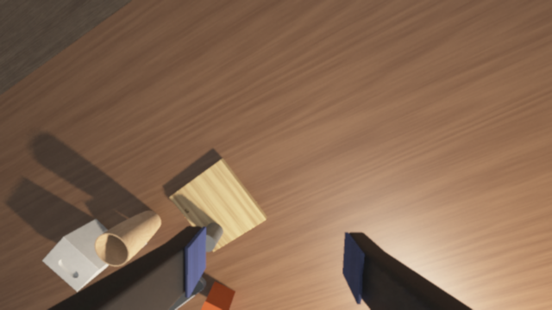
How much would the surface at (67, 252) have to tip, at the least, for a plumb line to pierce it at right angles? 0°.
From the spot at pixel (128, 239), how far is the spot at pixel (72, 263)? 5 inches.
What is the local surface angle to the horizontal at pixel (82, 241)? 90°.
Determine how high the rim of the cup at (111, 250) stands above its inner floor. 3 inches.
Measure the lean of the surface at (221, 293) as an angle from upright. 0°.
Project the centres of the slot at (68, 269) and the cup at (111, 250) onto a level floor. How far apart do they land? 5 inches.
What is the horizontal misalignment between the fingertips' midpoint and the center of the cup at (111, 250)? 10 inches.
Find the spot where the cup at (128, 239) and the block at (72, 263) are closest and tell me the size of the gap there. 2 inches.
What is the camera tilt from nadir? 14°.
